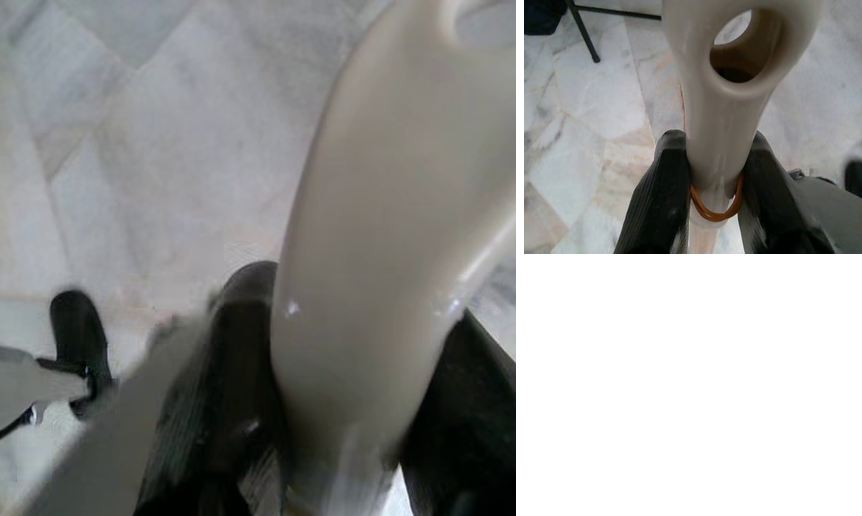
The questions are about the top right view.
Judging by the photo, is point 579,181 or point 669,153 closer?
point 669,153

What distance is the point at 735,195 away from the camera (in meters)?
0.08

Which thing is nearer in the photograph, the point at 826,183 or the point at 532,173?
the point at 826,183

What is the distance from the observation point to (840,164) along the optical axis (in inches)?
25.24

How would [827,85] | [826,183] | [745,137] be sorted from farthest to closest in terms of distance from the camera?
[827,85] > [826,183] > [745,137]

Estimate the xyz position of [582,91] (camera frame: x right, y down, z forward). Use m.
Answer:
(-0.431, -0.134, 0.822)

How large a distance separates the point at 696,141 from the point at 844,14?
0.88 meters

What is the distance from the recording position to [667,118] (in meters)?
0.75

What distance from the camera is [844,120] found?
2.143 ft

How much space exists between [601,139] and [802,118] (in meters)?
0.69

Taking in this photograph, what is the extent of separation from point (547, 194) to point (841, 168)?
997mm

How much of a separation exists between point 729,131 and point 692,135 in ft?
0.04

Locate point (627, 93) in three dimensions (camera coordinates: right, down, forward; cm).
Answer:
(-24.6, -12.2, 78.8)

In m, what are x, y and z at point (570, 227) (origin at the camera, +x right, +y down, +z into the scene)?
(-0.440, 0.353, 0.761)

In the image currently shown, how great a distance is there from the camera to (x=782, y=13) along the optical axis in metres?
0.06

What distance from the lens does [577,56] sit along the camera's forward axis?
2.774 ft

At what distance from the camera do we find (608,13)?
32.12 inches

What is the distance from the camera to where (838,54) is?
684 mm

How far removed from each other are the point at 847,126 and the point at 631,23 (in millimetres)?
830

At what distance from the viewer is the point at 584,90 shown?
82.0cm

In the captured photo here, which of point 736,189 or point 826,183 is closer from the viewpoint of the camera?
point 736,189

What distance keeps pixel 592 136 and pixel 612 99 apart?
0.15 meters

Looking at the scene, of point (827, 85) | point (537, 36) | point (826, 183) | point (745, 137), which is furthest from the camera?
point (537, 36)
